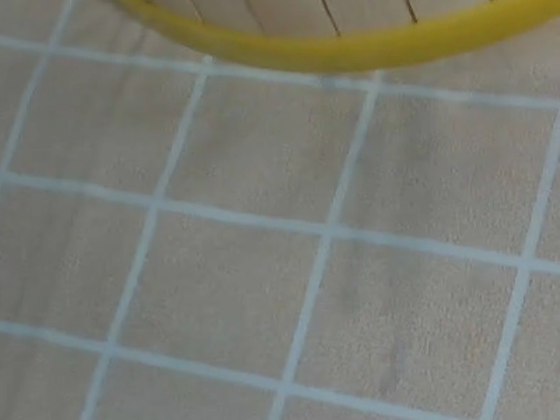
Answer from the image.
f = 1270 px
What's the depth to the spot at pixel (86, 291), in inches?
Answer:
It's 13.6 in away.
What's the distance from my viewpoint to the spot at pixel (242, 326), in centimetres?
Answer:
Maybe 32.3 cm.
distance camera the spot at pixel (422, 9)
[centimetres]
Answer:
Approximately 31.7 cm.
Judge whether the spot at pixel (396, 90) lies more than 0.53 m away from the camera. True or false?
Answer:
False
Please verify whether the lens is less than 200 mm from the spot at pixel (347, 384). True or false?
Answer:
False
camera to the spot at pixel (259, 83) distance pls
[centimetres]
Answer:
Its depth is about 35.4 cm.
